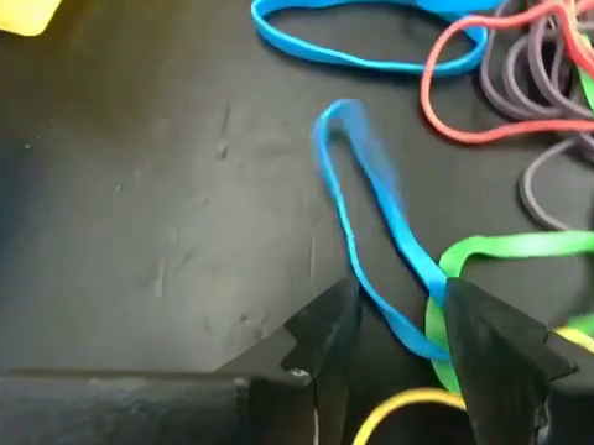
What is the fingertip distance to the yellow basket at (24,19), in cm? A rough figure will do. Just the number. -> 13
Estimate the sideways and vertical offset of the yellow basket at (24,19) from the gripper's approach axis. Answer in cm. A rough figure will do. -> 10 left and 7 up
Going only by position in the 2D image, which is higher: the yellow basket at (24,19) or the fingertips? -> the yellow basket at (24,19)
